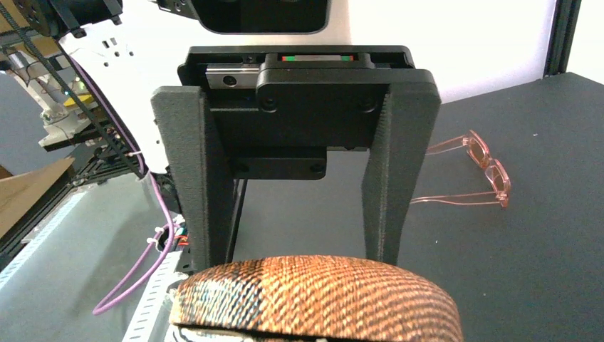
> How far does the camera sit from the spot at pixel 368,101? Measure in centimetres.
~11.5 centimetres
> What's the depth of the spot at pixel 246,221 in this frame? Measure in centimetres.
~52.9 centimetres
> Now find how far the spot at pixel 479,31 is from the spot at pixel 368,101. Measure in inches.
~27.2 inches
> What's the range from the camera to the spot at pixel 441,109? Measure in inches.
~26.0 inches
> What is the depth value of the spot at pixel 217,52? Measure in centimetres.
~12.5 centimetres
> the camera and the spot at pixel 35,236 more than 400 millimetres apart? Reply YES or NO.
YES
